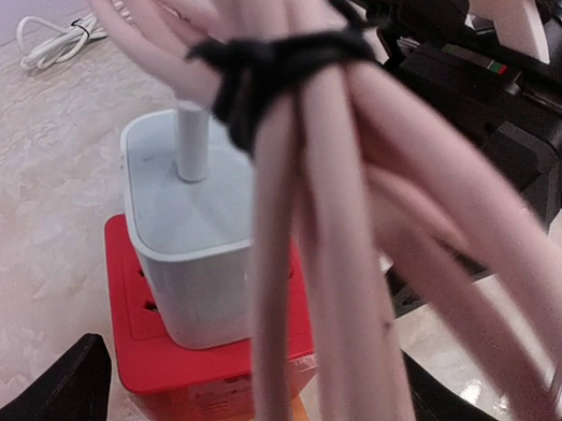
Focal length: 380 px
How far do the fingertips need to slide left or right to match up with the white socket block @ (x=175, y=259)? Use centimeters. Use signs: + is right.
-1.1
